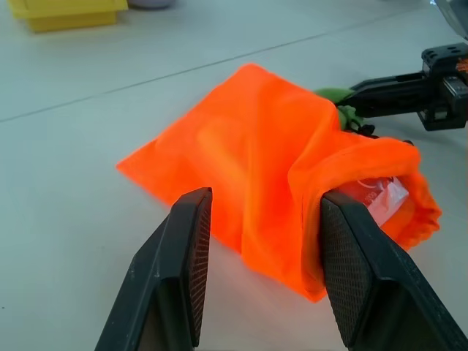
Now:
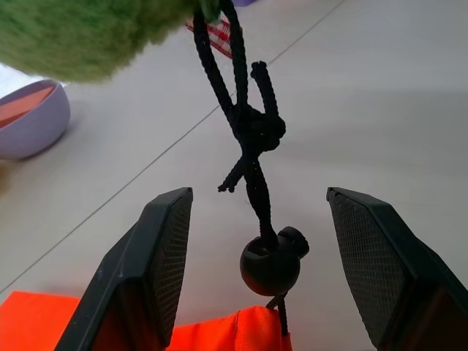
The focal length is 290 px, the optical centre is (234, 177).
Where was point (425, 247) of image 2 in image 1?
on the gripper
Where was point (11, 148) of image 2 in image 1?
out of view
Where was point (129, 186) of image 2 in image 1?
[248, 56]
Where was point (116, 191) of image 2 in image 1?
[238, 55]
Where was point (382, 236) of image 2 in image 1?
on the gripper
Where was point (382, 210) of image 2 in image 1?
on the gripper
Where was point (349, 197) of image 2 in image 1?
on the gripper
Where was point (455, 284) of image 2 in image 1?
on the gripper
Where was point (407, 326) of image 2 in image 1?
on the gripper
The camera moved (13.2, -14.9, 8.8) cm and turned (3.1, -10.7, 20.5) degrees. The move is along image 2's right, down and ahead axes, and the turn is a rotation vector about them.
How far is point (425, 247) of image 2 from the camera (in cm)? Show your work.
Match in image 1: it moves with the camera, so can't triangulate
Estimated depth: about 6.6 cm
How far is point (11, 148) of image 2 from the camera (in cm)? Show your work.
Match in image 1: out of view, so can't triangulate
Estimated depth: about 34.4 cm
